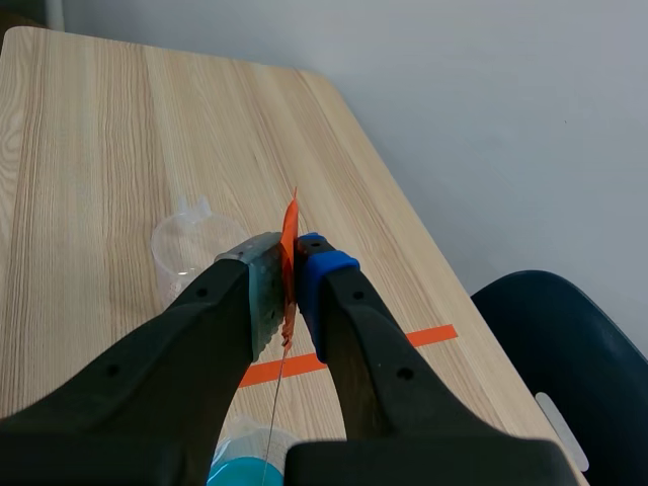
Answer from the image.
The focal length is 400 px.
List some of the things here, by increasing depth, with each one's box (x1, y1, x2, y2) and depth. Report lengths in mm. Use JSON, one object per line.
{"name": "cup with blue liquid", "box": [207, 417, 298, 486], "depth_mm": 335}
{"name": "orange tape strip", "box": [239, 324, 458, 388], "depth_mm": 434}
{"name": "clear plastic cup", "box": [151, 195, 249, 308], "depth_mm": 469}
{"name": "dark plastic chair", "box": [473, 270, 648, 486], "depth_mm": 563}

